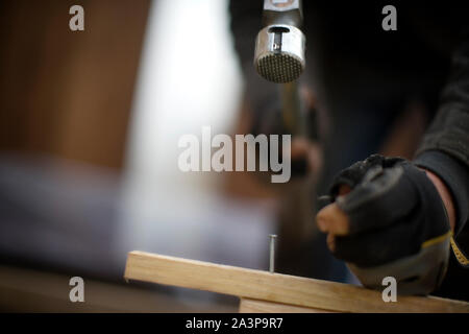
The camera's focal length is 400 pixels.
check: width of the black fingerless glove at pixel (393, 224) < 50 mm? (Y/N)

N

